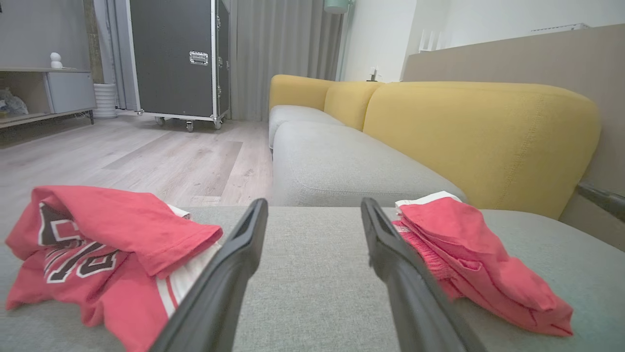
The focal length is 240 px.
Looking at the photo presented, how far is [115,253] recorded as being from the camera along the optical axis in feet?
0.667

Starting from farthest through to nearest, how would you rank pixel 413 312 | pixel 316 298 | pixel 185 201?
1. pixel 185 201
2. pixel 316 298
3. pixel 413 312

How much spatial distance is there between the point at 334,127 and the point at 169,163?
1088 mm

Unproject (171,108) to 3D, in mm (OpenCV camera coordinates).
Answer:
(-1352, -749, 2246)

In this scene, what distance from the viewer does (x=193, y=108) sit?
7.510 ft

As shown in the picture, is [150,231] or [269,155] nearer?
[150,231]

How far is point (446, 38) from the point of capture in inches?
66.07

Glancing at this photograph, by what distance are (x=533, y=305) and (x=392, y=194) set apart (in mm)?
474

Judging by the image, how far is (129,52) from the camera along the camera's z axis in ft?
9.238

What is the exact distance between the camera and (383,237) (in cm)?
7.9

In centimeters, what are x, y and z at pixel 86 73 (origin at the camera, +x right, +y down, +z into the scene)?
(-202.3, -101.2, 203.0)

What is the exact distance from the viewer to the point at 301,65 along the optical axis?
10.974ft

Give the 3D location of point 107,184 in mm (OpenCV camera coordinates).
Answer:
(-1040, -14, 1178)

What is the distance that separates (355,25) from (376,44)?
84.5 centimetres

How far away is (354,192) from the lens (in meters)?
0.638

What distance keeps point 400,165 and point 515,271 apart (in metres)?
0.618

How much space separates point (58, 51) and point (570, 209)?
12.354ft

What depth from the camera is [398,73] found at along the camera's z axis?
71.67 inches

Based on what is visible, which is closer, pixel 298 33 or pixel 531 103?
pixel 531 103

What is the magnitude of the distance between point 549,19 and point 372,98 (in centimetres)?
90.5

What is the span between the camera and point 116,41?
9.174 ft

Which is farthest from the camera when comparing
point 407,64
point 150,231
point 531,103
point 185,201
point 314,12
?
point 314,12

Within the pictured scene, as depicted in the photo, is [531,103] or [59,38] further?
[59,38]
